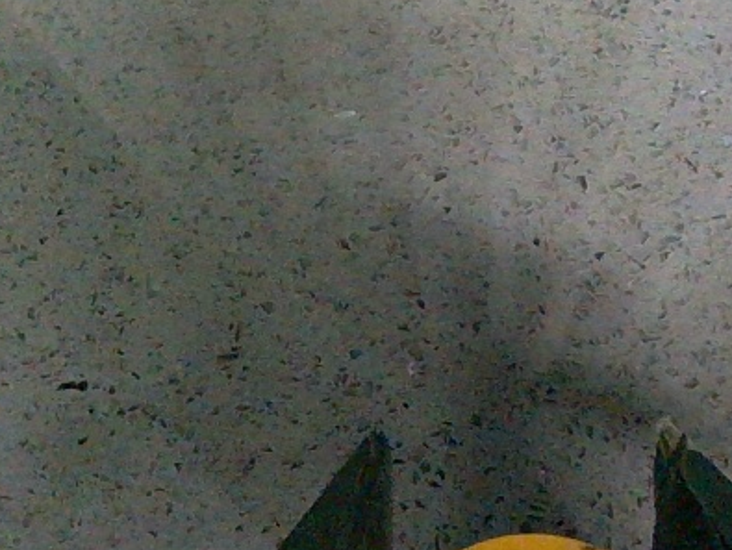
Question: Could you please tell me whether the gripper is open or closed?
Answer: The gripper is open, with a gap between its two dark fingers.

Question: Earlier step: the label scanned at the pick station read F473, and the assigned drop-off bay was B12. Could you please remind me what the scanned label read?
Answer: It read F473

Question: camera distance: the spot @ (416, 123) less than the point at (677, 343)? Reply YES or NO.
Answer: NO

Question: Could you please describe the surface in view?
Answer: It is a greyish surface covered in small dark speckles.

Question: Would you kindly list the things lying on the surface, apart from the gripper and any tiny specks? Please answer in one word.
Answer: None

